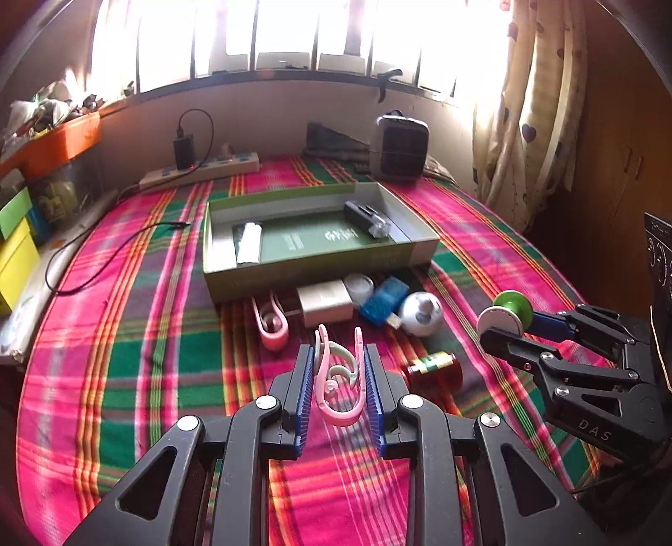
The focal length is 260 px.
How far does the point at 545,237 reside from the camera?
777 millimetres

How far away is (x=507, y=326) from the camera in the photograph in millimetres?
130

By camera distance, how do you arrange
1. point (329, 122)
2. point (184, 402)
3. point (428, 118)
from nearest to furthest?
point (184, 402) → point (329, 122) → point (428, 118)

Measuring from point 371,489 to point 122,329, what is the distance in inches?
9.44

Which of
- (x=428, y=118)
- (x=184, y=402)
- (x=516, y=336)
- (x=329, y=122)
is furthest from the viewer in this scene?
(x=428, y=118)

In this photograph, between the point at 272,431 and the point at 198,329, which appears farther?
the point at 198,329

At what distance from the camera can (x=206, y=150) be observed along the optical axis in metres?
0.482

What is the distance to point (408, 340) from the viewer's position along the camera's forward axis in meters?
0.206

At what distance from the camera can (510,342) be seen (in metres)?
0.126

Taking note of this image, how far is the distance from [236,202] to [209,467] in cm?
30.0

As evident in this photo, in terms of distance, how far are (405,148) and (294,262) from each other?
0.364m

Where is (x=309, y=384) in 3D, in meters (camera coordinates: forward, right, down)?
(0.093, -0.010, 0.038)

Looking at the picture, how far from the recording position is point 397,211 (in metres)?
0.327

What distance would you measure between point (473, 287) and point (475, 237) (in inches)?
4.96

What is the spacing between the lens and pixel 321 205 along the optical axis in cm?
34.6

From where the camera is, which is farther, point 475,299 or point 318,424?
point 475,299

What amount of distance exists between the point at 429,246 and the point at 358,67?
1.730 feet

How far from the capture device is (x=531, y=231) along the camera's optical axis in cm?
82.1

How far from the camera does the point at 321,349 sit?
122 millimetres

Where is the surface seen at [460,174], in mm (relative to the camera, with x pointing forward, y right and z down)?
(711, 405, -359)

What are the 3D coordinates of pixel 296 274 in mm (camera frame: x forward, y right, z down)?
(223, -34, -10)

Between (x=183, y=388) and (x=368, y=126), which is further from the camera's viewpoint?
(x=368, y=126)

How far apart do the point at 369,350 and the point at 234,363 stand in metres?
0.115
